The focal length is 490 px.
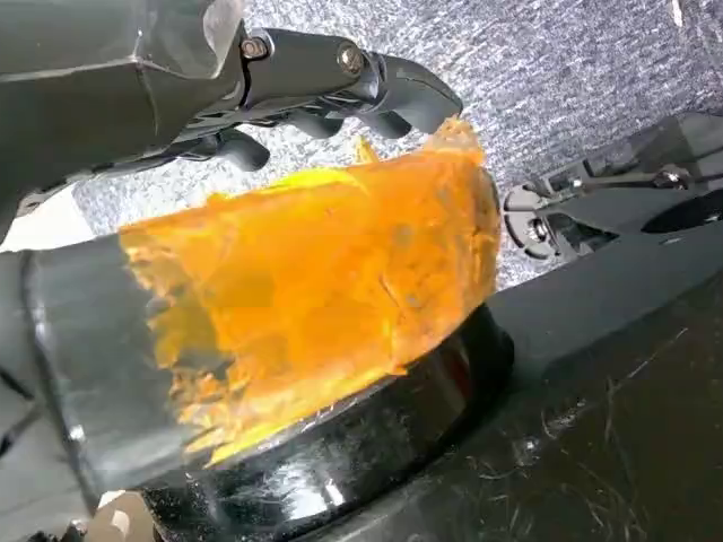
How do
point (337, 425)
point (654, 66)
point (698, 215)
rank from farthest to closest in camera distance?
point (654, 66) → point (698, 215) → point (337, 425)

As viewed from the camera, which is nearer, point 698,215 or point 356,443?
point 356,443

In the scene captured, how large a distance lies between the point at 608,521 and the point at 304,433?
6.3 centimetres

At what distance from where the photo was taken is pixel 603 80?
19.76 inches

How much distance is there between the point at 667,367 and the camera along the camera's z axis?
110 mm

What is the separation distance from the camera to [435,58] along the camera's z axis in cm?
58.1

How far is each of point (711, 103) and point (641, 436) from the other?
48.4 centimetres

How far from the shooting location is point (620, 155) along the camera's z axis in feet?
1.608

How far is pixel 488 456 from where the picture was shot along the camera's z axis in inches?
3.63

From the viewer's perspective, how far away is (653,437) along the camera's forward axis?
10.5cm

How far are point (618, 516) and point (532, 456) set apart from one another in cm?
2.4

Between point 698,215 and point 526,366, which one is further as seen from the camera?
point 698,215

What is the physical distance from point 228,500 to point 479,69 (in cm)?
56.6

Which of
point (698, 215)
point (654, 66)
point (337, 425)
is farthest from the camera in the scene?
point (654, 66)

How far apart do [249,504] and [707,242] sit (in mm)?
147

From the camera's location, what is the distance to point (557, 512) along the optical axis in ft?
0.309

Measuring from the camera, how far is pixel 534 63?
52.9 cm

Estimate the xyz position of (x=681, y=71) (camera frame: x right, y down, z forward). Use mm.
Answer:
(295, -185, 469)

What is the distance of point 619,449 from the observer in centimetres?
10.2

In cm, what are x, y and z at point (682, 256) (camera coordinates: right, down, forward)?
(9.2, -0.4, 14.5)

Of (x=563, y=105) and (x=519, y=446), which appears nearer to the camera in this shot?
(x=519, y=446)

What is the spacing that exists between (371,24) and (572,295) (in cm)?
55.9

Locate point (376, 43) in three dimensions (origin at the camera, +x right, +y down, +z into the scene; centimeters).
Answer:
(1.8, -28.6, 61.0)
